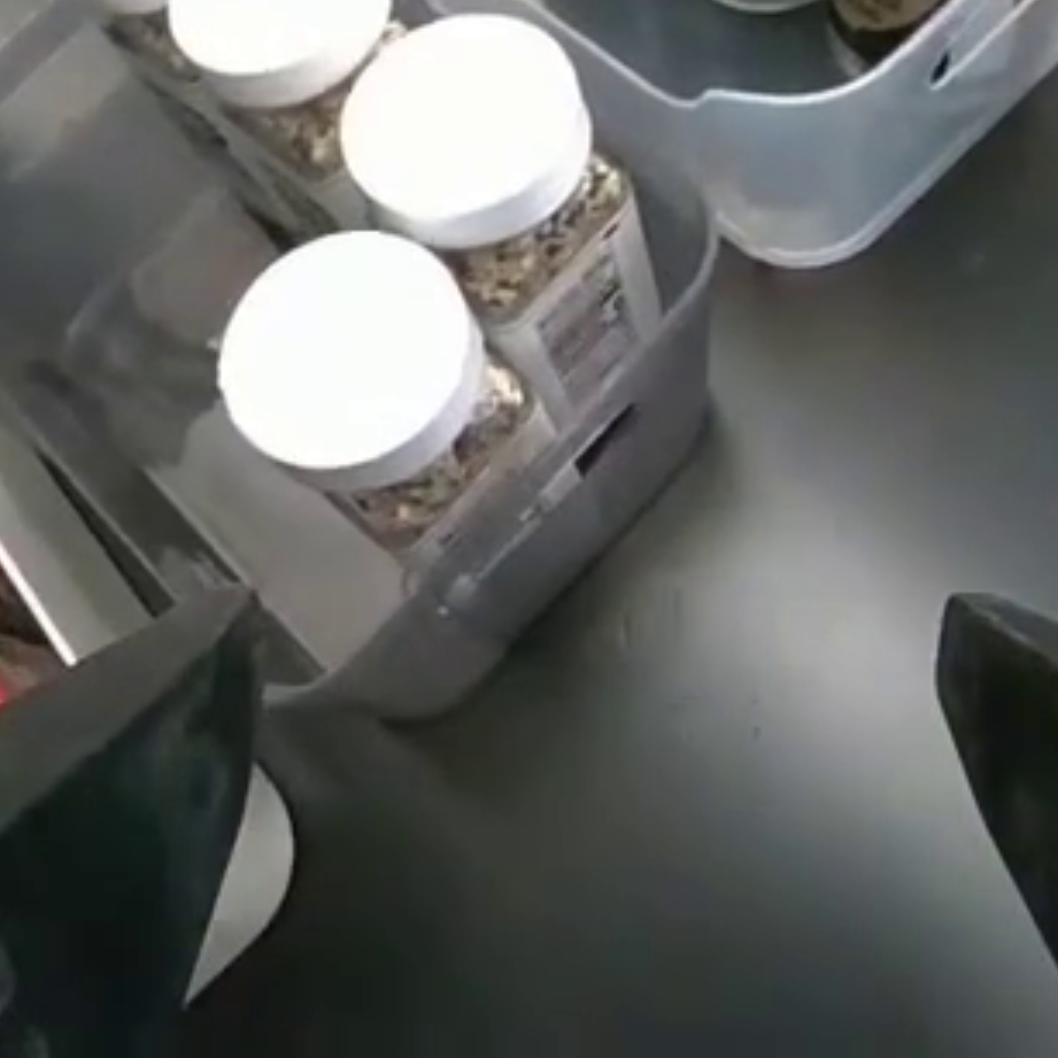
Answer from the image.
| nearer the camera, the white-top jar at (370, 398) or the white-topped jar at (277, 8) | the white-top jar |
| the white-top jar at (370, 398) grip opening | 0.057 m |
